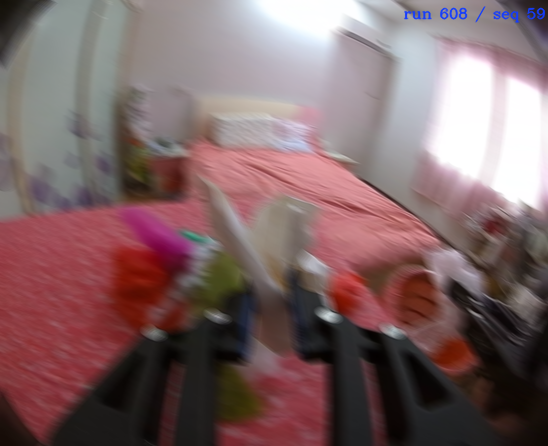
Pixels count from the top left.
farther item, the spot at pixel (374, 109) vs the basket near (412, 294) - The spot at pixel (374, 109).
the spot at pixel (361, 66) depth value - 7.1ft.
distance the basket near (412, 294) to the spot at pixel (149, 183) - 8.0ft.
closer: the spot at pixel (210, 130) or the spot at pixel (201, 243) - The spot at pixel (201, 243).
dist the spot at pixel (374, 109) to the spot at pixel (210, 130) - 7.8ft.
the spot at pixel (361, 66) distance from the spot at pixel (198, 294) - 10.9ft.
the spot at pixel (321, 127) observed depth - 8.4ft.
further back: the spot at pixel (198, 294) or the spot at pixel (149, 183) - The spot at pixel (149, 183).
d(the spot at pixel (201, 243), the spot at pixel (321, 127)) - 8.9ft.
